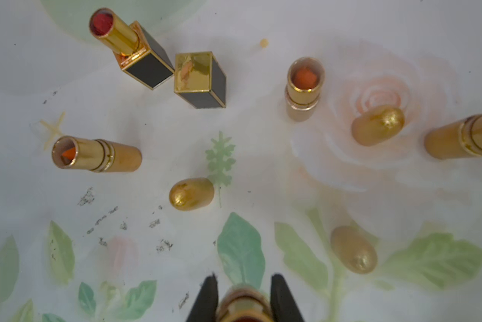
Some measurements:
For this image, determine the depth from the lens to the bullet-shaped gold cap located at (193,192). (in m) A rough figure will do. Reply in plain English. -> The camera sees the bullet-shaped gold cap located at (193,192) at a depth of 0.15 m.
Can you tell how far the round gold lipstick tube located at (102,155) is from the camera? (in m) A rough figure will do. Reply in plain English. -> In camera coordinates, the round gold lipstick tube located at (102,155) has a depth of 0.15 m.
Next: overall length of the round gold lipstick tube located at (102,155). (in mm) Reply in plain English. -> The length of the round gold lipstick tube located at (102,155) is about 57 mm.
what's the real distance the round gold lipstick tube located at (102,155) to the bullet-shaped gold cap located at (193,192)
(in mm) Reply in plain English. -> Straight-line distance, the round gold lipstick tube located at (102,155) to the bullet-shaped gold cap located at (193,192): 58 mm.
